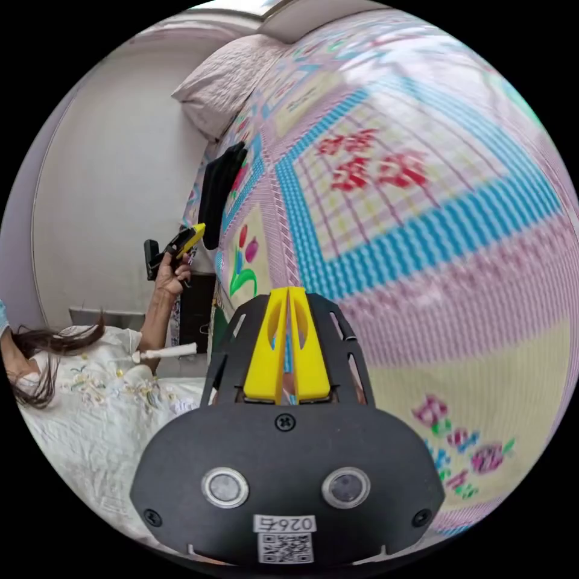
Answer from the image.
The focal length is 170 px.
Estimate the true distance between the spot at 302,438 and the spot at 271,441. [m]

0.009 m

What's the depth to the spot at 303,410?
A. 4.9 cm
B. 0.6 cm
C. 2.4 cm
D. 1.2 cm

A

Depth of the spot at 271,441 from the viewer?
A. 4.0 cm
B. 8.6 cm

A

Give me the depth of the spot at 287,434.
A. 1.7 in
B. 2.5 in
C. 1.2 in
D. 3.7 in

A

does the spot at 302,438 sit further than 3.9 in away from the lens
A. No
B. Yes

A

